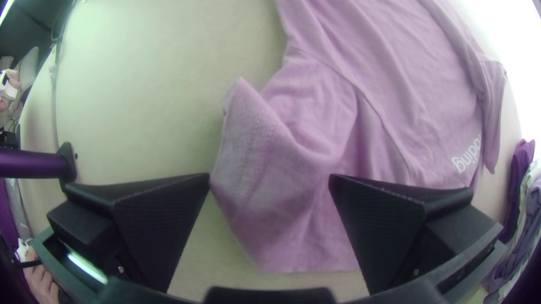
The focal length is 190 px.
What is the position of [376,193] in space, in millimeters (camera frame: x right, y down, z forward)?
(40, 25, 62)

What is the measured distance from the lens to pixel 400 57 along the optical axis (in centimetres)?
13.5

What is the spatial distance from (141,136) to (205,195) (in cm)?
7.7

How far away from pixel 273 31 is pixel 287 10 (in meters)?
0.027

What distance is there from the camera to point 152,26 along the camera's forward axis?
0.465ft

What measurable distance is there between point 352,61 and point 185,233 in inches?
6.18

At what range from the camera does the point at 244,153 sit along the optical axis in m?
0.087

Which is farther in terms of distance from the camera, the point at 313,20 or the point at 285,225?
the point at 313,20

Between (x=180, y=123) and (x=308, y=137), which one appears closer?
(x=308, y=137)

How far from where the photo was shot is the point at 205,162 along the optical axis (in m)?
0.125

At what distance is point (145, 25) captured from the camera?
0.142 meters

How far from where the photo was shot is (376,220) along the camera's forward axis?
6.1 cm

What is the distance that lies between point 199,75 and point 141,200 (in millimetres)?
106

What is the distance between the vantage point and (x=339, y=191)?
0.094 metres

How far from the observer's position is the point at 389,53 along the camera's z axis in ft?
0.444

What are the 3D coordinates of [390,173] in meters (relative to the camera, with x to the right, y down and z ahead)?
(0.089, 0.033, 0.122)

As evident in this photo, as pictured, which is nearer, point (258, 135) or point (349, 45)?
point (258, 135)

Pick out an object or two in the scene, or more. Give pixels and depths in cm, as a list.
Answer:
- sleeve [265, 169]: 8.5 cm
